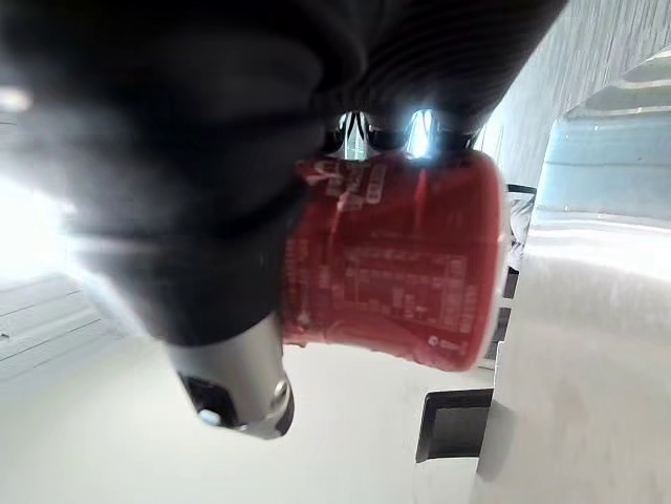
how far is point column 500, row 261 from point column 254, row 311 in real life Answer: 64 mm
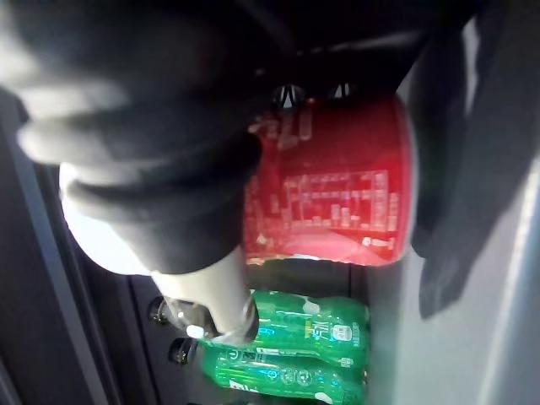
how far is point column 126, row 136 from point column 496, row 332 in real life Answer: 82 mm
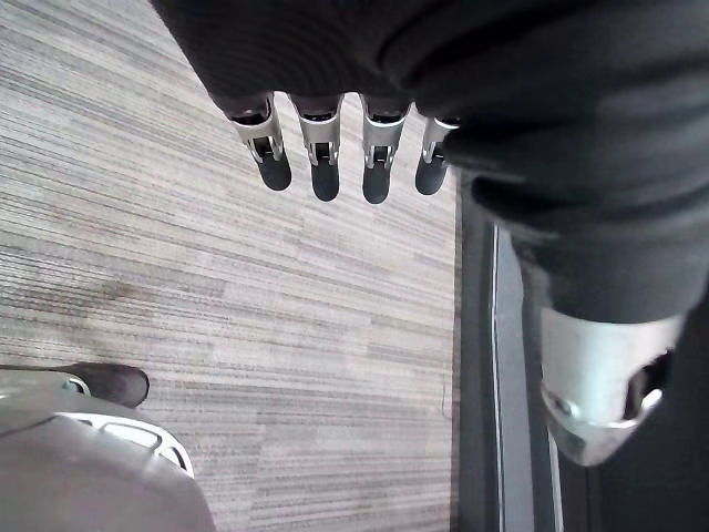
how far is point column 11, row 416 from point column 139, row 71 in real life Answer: 619 mm
